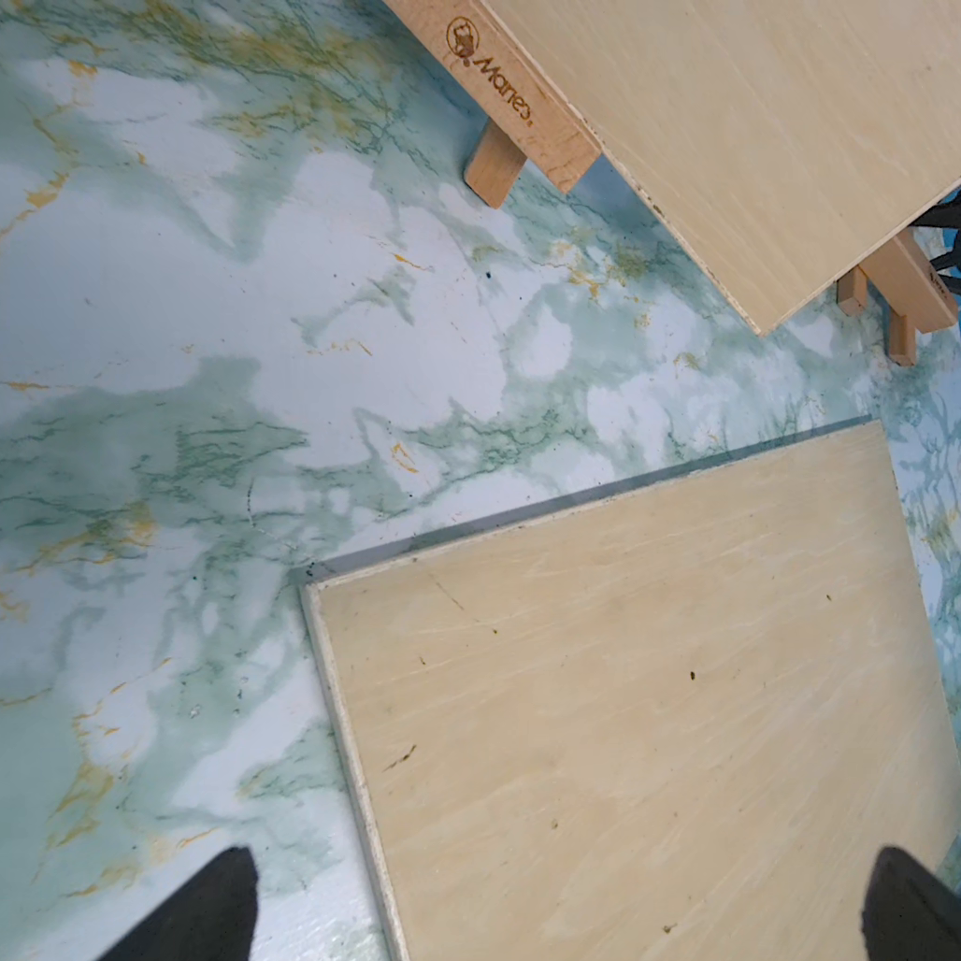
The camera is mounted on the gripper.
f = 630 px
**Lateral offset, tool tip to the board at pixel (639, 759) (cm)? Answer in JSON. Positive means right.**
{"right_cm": 4.1}

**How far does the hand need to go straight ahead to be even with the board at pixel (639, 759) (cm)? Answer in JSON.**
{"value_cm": 14.2}

